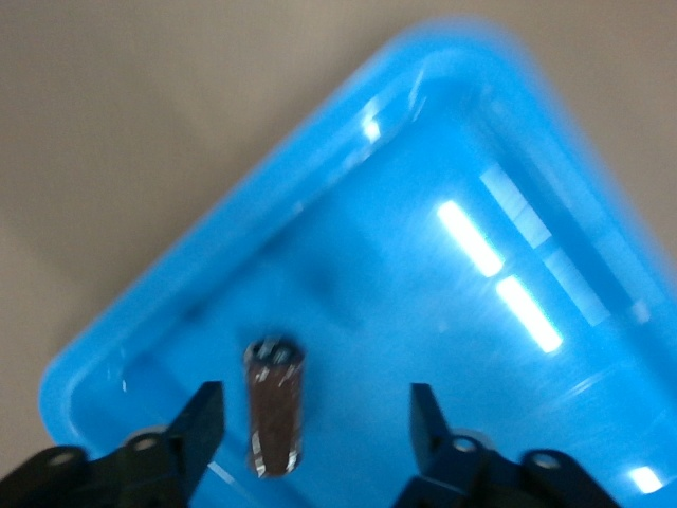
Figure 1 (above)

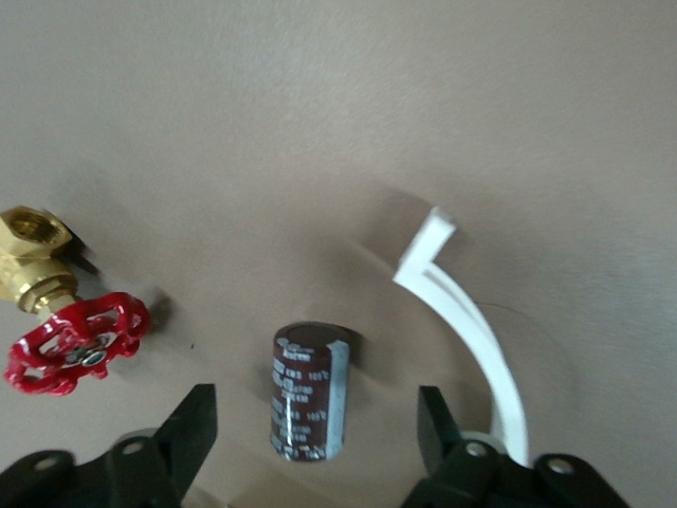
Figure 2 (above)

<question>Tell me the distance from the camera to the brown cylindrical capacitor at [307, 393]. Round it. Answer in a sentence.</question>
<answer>The depth is 15 centimetres.</answer>
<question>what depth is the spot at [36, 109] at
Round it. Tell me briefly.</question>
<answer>About 17 centimetres.</answer>
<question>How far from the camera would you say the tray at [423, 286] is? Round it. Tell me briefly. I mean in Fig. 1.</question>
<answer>About 19 centimetres.</answer>
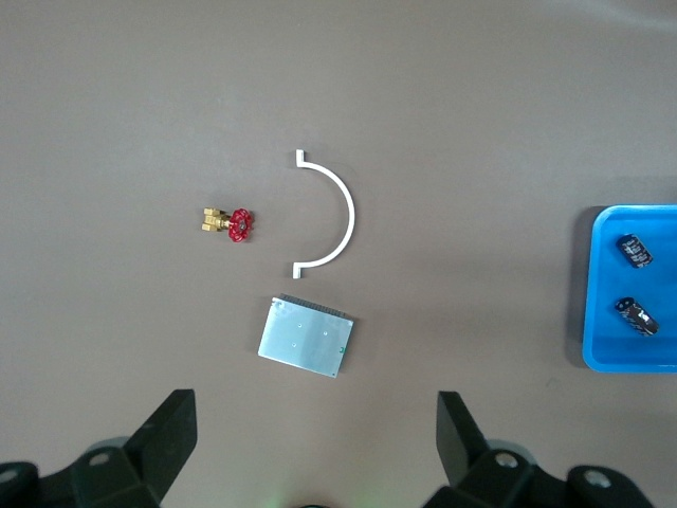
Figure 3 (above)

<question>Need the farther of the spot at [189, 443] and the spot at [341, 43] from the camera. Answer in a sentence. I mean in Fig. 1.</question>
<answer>The spot at [341, 43], it's more distant.</answer>
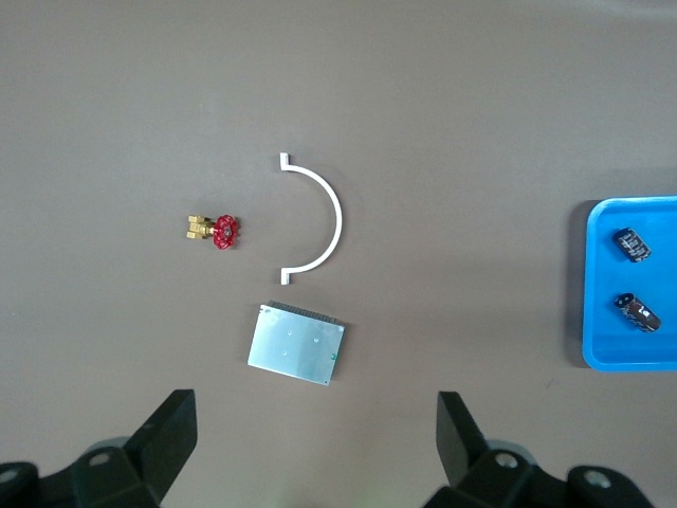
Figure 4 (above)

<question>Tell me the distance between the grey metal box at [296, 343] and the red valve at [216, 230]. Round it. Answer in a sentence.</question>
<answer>It comes to 21 centimetres.</answer>
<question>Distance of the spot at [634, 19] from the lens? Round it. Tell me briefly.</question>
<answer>Depth: 59 centimetres.</answer>
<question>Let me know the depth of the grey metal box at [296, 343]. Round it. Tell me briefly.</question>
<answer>Maybe 62 centimetres.</answer>
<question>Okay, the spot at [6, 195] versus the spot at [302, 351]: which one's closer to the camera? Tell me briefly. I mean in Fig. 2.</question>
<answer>Closer: the spot at [302, 351]</answer>
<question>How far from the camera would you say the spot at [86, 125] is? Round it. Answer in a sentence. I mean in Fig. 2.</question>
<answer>The spot at [86, 125] sits about 17 centimetres away.</answer>
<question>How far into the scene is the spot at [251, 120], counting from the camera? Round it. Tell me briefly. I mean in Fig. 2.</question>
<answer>Estimated at 16 centimetres.</answer>
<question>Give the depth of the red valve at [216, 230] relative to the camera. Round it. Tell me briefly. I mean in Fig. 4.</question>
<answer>Somewhere near 60 centimetres.</answer>
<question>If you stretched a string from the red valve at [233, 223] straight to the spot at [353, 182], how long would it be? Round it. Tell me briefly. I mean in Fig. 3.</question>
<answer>~20 centimetres</answer>
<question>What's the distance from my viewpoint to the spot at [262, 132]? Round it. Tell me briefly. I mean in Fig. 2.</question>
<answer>Depth: 16 centimetres.</answer>
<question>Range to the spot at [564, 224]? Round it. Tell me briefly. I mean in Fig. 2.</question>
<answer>About 15 centimetres from the camera.</answer>
